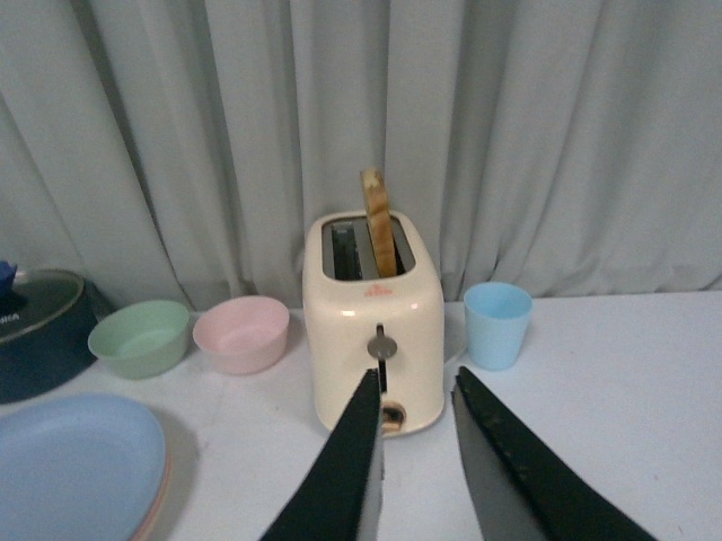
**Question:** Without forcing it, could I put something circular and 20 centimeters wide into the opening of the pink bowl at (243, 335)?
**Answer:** nope

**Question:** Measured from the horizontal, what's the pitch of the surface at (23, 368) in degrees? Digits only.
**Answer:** 87

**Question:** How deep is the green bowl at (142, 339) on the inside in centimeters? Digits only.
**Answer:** 4

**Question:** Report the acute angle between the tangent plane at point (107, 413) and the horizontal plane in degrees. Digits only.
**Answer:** 51

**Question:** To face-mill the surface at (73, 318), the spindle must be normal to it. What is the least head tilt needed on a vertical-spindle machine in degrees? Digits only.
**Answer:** 87

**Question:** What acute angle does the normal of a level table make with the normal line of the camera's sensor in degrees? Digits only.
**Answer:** 60

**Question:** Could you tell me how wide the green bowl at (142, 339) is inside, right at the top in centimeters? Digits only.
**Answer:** 11

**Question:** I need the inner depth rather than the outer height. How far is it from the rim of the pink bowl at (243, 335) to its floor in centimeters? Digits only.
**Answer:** 4

